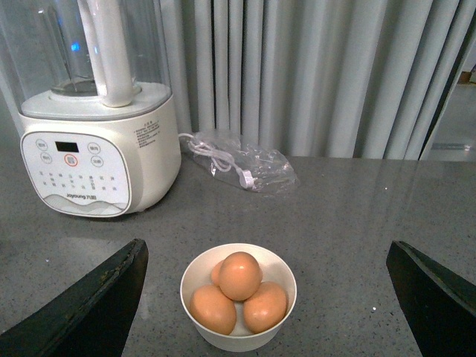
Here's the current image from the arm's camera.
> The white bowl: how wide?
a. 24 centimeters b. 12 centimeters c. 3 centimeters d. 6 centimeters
b
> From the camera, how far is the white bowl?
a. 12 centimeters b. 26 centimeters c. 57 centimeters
b
